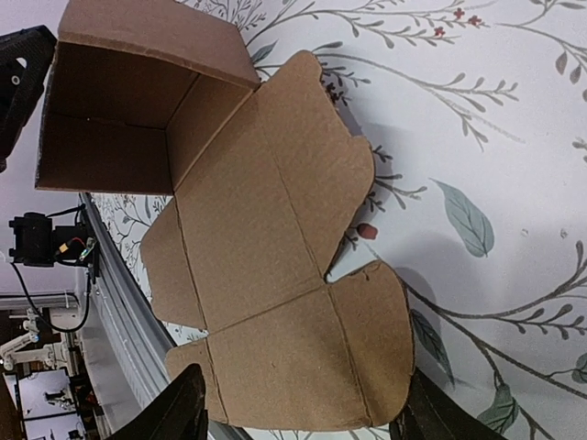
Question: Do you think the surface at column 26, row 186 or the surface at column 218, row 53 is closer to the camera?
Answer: the surface at column 218, row 53

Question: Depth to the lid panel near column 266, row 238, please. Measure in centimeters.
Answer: 13.8 centimeters

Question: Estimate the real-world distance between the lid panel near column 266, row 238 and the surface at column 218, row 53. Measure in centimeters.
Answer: 9.3 centimeters

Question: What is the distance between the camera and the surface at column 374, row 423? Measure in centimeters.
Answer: 9.3 centimeters

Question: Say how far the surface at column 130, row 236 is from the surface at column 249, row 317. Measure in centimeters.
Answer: 20.9 centimeters

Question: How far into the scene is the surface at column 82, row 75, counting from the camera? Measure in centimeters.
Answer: 13.8 centimeters

